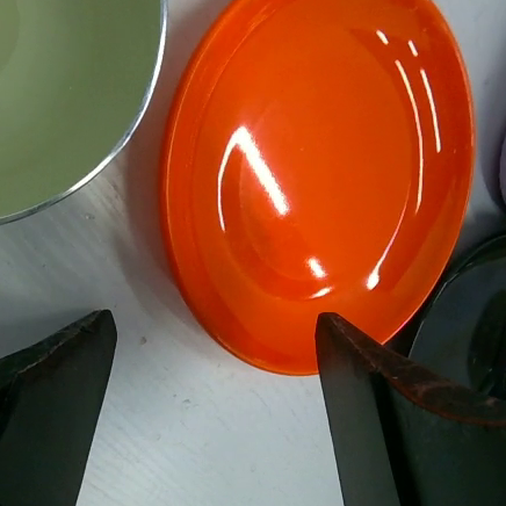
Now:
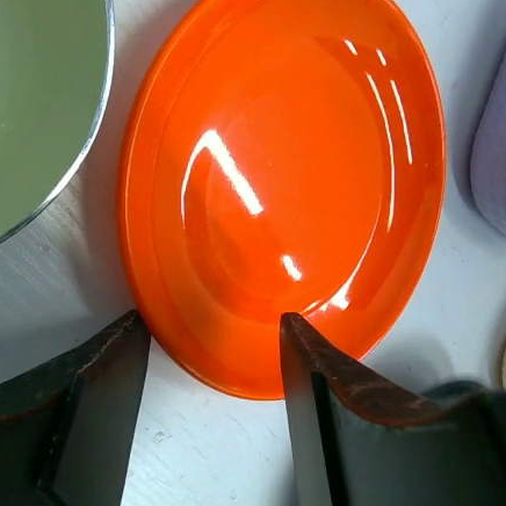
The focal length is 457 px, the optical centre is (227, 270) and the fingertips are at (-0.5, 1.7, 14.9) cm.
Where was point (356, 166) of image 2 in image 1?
[386, 154]
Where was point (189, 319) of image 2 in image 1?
[222, 295]
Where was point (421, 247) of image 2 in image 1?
[447, 237]
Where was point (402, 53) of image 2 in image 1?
[433, 44]
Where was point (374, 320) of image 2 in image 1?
[398, 306]
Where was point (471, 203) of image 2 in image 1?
[499, 201]
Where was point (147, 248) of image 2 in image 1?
[186, 225]
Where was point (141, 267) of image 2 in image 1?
[178, 240]
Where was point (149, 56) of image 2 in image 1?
[193, 45]
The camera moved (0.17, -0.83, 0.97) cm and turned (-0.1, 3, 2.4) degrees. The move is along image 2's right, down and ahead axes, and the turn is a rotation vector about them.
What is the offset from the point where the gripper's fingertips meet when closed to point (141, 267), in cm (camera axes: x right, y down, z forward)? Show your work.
In image 1: (178, 240)
Lens distortion: small
With the camera's turn undone = (178, 240) rotated by (0.1, -3, -2.4) degrees = (152, 242)
Disparity in y = 242 - 267 = -25 px
Pixels from centre = 242 - 270 = -28 px
Depth = (focal length * move down - pixels from centre * move ahead) / disparity = (457 * (-0.83) - (-28) * 0.97) / (-25) = (-379.31 - (-27.16)) / (-25) = -352.15 / (-25) = 14.1 cm
Right of the camera = (x - centre x) * depth / focal length = (141 - 227) * 14.1 / 457 = -2.7 cm
Down from the camera = (y - centre y) * depth / focal length = (267 - 270) * 14.1 / 457 = -0.1 cm
Offset = (right, down, depth) - fingertips = (-2.7, -0.1, 14.1) - (-0.5, 1.7, 14.9) = (-2.2, -1.8, -0.8) cm
If I closed now, would that point be between the fingertips? maybe
